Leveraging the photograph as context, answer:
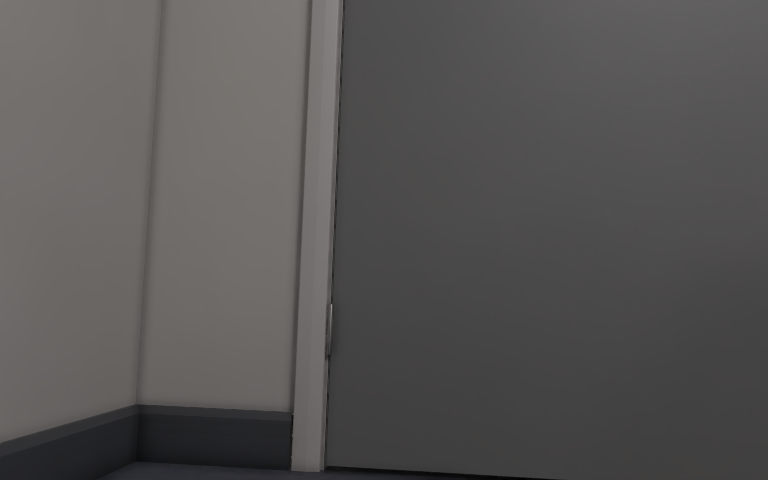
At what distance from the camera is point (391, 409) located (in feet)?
4.248

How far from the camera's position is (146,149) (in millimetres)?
1364

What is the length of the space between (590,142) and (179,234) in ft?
2.537

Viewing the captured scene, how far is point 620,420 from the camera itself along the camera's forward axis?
1.252 metres

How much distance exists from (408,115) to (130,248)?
0.558 metres

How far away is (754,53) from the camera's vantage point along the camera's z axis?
4.224 feet

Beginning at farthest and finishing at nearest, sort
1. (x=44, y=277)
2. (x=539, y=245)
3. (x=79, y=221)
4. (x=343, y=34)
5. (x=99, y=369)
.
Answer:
1. (x=343, y=34)
2. (x=539, y=245)
3. (x=99, y=369)
4. (x=79, y=221)
5. (x=44, y=277)

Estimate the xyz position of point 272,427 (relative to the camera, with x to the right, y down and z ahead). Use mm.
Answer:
(-199, 334, 1298)

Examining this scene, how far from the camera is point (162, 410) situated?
4.348ft

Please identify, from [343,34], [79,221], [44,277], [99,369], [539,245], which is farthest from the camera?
[343,34]

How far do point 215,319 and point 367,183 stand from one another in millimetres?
376

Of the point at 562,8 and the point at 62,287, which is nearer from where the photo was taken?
the point at 62,287

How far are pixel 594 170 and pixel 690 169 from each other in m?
0.165

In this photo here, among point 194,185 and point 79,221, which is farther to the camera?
point 194,185

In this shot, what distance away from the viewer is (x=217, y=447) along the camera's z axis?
1.305 meters

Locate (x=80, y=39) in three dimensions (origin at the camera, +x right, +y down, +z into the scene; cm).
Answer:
(-46.8, -30.9, 112.2)

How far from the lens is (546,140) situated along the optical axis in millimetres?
1312

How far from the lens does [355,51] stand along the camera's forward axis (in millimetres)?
1365

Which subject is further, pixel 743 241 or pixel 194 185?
pixel 194 185

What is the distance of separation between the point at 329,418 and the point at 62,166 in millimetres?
615

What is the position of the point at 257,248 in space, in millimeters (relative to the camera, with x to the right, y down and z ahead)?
(-234, 16, 1347)

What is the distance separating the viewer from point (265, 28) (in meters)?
1.387

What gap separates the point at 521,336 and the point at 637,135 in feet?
1.354
